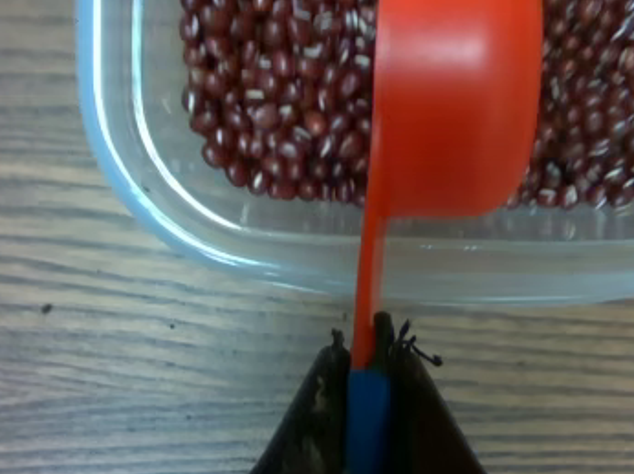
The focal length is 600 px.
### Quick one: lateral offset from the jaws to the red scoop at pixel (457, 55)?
0.5 in to the right to line up with the red scoop at pixel (457, 55).

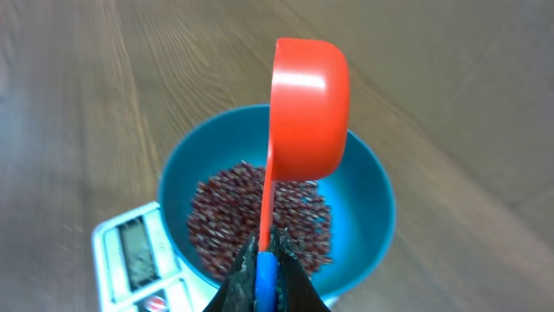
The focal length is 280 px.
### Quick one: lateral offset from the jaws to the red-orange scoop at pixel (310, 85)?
0.5 in to the right to line up with the red-orange scoop at pixel (310, 85).

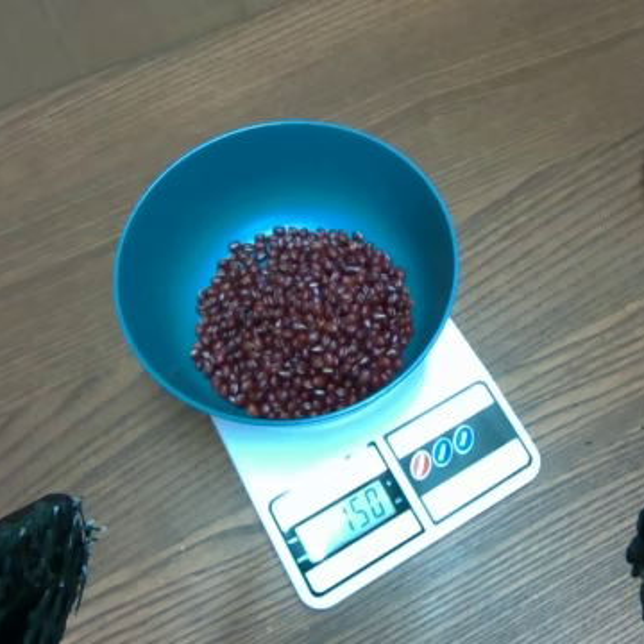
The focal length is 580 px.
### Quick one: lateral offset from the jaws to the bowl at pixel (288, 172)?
1.8 in to the left to line up with the bowl at pixel (288, 172).

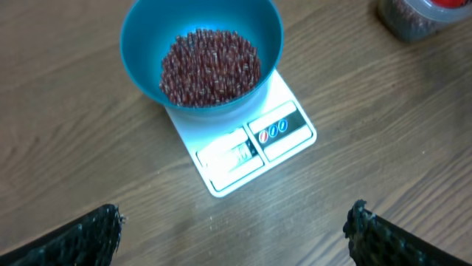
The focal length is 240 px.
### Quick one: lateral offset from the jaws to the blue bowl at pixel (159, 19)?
3.6 in to the left to line up with the blue bowl at pixel (159, 19).

